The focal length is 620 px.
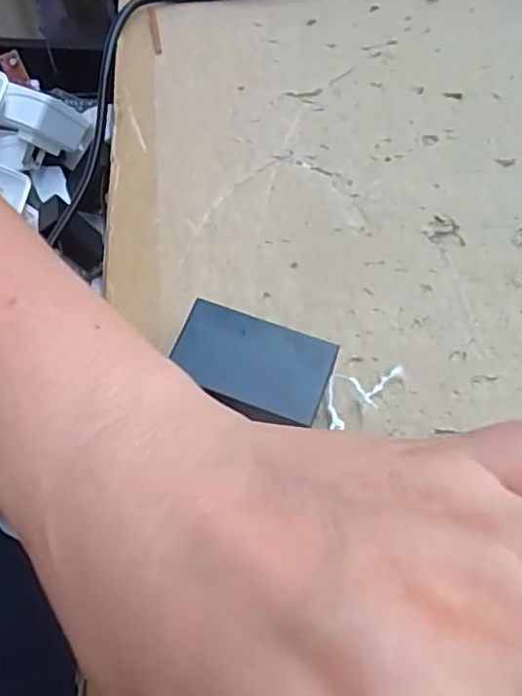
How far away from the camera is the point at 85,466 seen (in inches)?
4.90

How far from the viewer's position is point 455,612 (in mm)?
99

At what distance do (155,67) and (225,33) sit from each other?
3.9 centimetres

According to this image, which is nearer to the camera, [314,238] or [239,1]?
[314,238]

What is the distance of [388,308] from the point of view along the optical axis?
220 millimetres

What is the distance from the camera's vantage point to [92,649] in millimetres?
113

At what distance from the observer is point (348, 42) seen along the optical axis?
280 mm

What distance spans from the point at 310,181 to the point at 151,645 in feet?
0.613

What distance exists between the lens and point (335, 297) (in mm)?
222

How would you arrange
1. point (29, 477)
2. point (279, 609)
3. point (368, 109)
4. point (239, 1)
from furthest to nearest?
point (239, 1) > point (368, 109) > point (29, 477) > point (279, 609)

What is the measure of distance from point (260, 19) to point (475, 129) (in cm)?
11.5

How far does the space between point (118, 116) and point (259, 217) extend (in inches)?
3.22

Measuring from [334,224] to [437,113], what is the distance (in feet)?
0.248

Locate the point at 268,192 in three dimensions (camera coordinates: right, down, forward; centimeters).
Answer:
(0.3, -6.2, 24.2)

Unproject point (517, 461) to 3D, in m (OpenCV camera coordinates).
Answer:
(0.050, 0.022, 0.127)

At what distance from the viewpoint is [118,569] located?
0.113 m

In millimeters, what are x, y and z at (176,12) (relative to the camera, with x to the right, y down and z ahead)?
(-42, -164, 291)

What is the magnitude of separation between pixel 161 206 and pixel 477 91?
14.6 centimetres

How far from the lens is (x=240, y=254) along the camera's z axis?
0.751 feet

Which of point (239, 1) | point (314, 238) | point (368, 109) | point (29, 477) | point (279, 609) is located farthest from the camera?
point (239, 1)

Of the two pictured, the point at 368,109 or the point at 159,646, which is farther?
the point at 368,109

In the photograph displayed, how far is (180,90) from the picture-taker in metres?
0.268

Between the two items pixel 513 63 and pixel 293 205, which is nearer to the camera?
pixel 293 205
